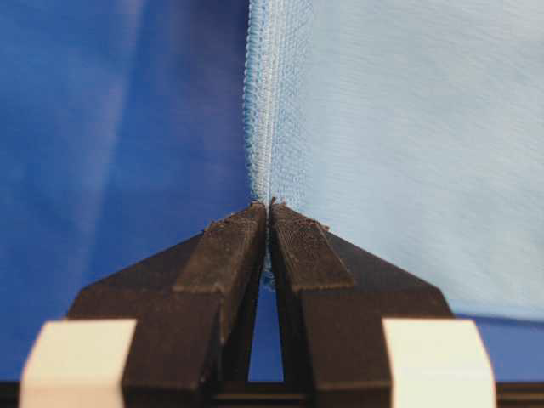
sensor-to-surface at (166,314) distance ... 8.3 cm
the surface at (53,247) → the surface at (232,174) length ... 7.9 cm
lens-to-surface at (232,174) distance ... 21.7 cm
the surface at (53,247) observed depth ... 22.0 cm
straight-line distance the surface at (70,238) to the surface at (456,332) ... 17.9 cm
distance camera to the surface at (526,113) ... 20.8 cm
